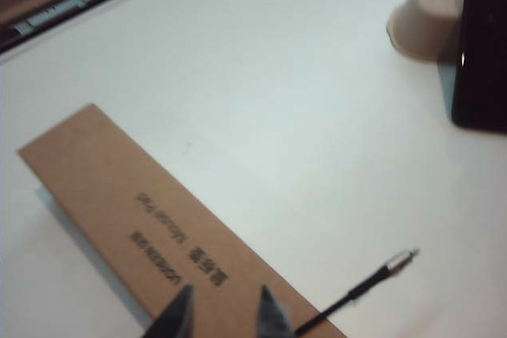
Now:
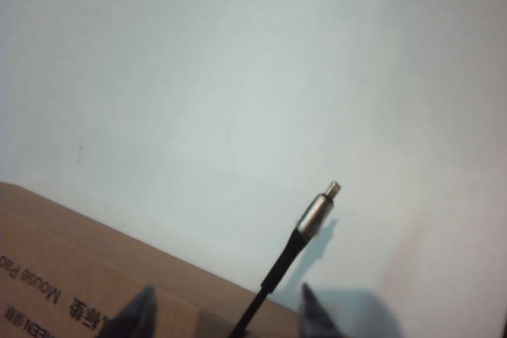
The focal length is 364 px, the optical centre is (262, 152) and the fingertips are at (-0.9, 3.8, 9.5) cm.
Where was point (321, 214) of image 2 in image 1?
[403, 264]
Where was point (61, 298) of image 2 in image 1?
[186, 242]
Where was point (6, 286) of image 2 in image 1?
[139, 216]
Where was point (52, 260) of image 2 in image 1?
[186, 213]
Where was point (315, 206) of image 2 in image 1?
[402, 256]
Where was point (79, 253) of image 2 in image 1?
[210, 217]
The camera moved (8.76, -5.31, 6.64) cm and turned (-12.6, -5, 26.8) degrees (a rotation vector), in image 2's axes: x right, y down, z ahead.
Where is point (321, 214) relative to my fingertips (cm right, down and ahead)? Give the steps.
Same point in image 1: (403, 264)
Lens distortion: small
Corrected for the turn = (403, 264) rotated by (12.6, 5, -26.8) degrees = (454, 103)
Parallax in x = 454 - 321 = 133 px
Pixels from centre = 454 - 262 = 192 px
Depth = (focal length * move right - pixels from centre * move ahead) / parallax = (364 * 8.76 - 192 * 6.64) / 133 = (3188.64 - 1274.88) / 133 = 1913.76 / 133 = 14.4 cm
Right of the camera = (x - centre x) * depth / focal length = (321 - 262) * 14.4 / 364 = 2.3 cm
Down from the camera = (y - centre y) * depth / focal length = (214 - 152) * 14.4 / 364 = 2.5 cm
From the fingertips = (right, down, depth) - fingertips = (2.3, 2.5, 14.4) - (-0.9, 3.8, 9.5) = (3.2, -1.3, 4.9) cm
Between the fingers? no
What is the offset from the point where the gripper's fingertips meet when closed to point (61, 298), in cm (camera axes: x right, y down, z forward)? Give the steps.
Same point in image 1: (186, 242)
Lens distortion: small
Corrected for the turn = (186, 242) rotated by (12.6, 5, -26.8) degrees = (248, 179)
Parallax in x = 248 - 61 = 187 px
Pixels from centre = 248 - 262 = -14 px
Depth = (focal length * move right - pixels from centre * move ahead) / parallax = (364 * 8.76 - (-14) * 6.64) / 187 = (3188.64 - (-92.96)) / 187 = 3281.6 / 187 = 17.5 cm
Right of the camera = (x - centre x) * depth / focal length = (61 - 262) * 17.5 / 364 = -9.7 cm
Down from the camera = (y - centre y) * depth / focal length = (298 - 152) * 17.5 / 364 = 7.0 cm
From the fingertips = (right, down, depth) - fingertips = (-9.7, 7.0, 17.5) - (-0.9, 3.8, 9.5) = (-8.8, 3.2, 8.0) cm
Between the fingers? no
